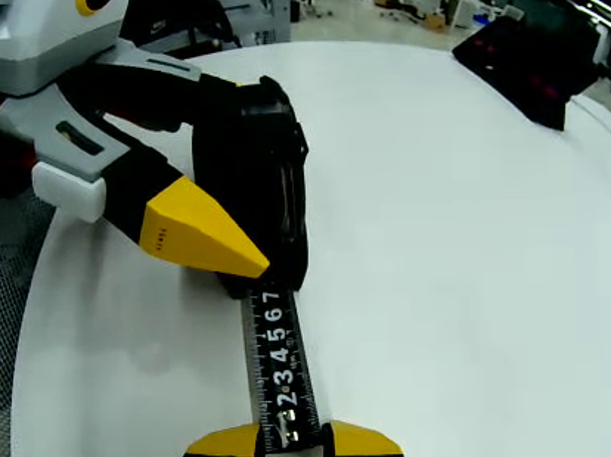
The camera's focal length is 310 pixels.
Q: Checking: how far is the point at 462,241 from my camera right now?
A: 0.184 m
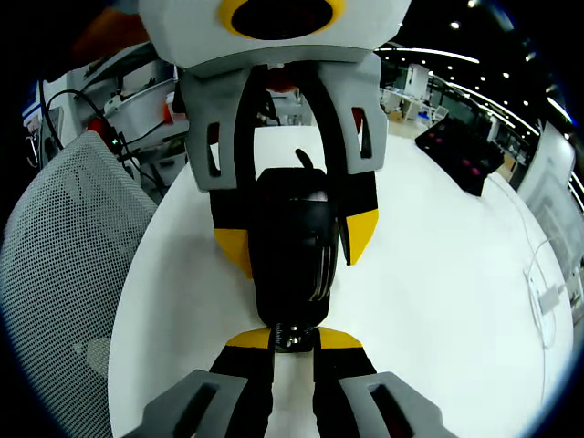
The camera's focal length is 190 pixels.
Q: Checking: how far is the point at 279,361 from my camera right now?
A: 0.113 m
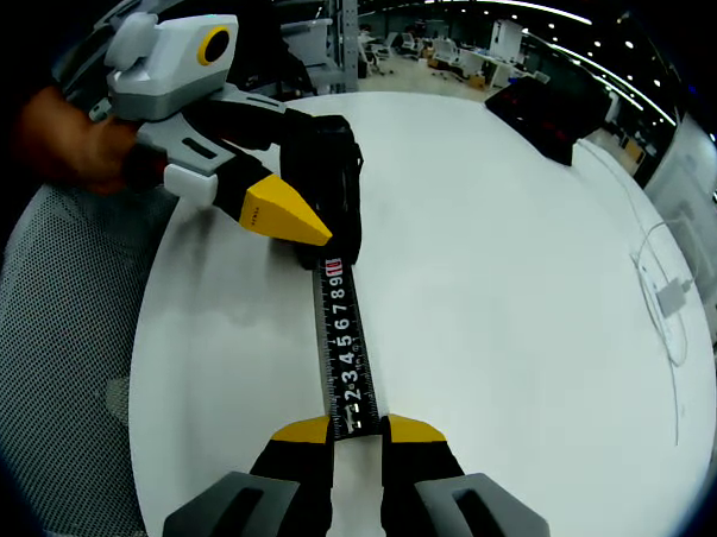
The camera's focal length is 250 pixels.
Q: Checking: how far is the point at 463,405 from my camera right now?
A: 0.122 m
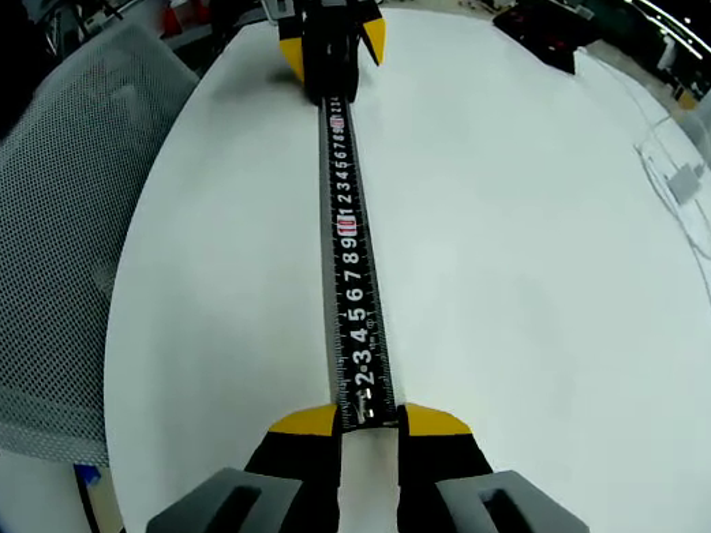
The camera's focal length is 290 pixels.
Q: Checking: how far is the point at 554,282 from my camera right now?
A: 0.147 m
